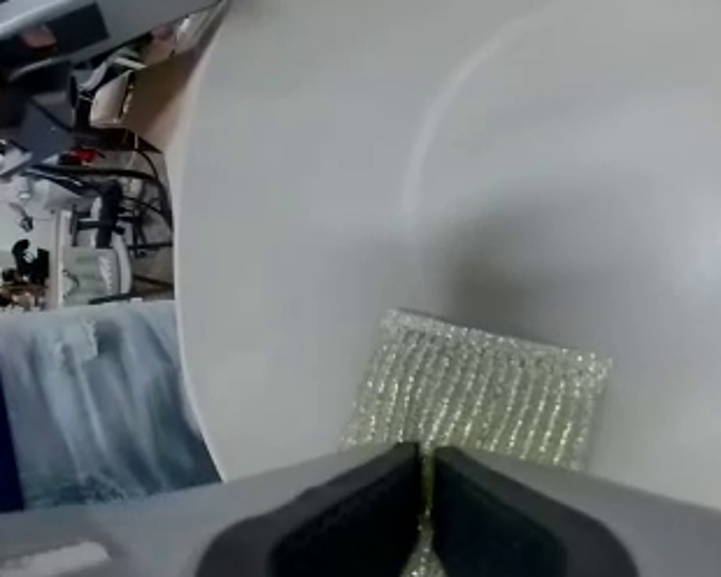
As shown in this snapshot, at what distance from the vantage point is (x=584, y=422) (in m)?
0.103

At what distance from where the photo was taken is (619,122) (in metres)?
0.106

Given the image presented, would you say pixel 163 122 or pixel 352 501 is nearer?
pixel 352 501

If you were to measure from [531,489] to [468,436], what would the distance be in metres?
0.044

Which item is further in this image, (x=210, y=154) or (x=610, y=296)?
(x=210, y=154)

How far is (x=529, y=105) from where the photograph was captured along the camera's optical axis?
0.127m

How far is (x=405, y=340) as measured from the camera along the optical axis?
12.3cm

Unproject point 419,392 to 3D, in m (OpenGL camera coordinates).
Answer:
(0.020, -0.036, -0.119)

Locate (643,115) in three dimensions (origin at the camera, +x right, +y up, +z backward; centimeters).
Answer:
(10.6, 6.7, -10.0)

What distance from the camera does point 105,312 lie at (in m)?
0.280

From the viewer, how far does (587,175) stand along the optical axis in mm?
116

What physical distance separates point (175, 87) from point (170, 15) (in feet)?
0.153

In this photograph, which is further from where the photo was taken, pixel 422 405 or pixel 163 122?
pixel 163 122

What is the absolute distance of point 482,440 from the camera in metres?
0.111

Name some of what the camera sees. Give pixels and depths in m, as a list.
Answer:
- pan [715, 152]: 0.082 m

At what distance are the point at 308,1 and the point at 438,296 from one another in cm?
14.0

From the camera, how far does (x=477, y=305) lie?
0.141m

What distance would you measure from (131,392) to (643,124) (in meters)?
0.346
